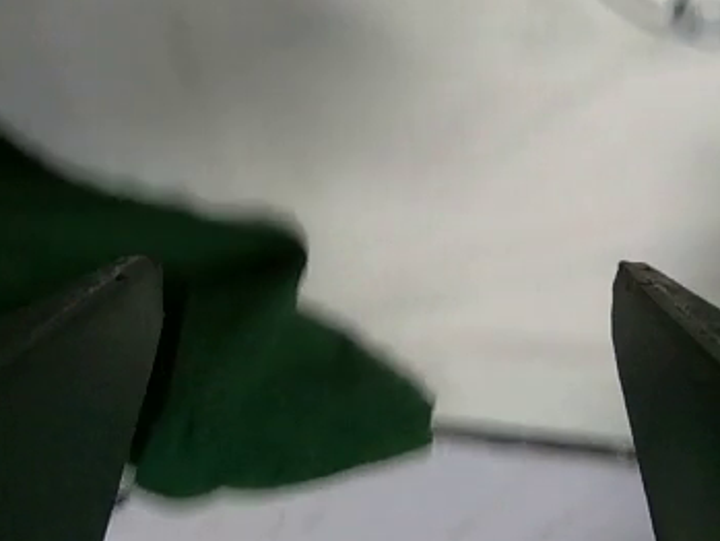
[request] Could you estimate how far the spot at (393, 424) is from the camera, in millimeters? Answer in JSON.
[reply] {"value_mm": 365}
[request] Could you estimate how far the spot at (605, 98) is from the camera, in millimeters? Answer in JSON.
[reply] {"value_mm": 254}
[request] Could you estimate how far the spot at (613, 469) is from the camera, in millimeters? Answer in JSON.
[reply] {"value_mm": 457}
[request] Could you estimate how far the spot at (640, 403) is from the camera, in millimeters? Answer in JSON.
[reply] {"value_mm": 130}
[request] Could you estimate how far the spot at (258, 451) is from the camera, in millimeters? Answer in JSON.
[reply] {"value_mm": 333}
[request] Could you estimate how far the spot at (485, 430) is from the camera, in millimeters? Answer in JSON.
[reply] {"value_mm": 402}
